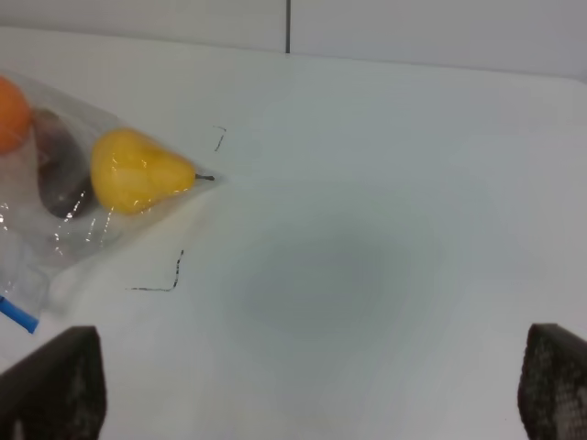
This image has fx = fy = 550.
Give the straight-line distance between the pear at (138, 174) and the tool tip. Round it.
Roughly 39 cm.
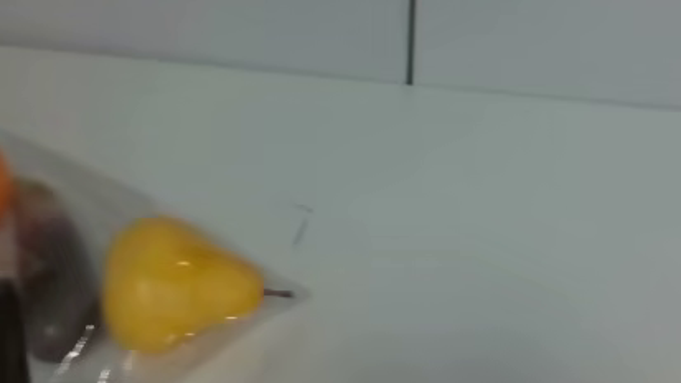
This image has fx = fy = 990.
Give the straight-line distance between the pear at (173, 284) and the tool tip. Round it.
Roughly 44 cm.
